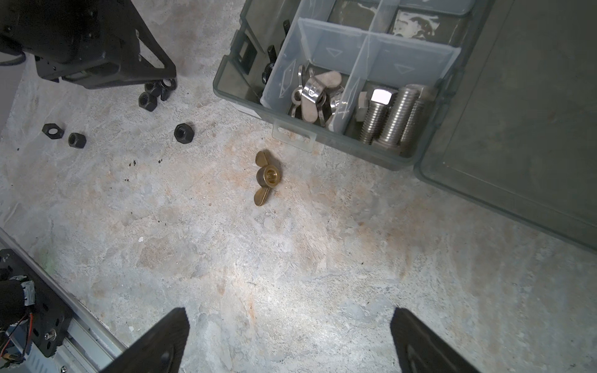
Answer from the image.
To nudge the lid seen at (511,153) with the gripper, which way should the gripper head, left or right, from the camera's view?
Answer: Right.
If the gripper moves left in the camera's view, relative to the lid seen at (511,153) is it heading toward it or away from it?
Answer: Away from it.
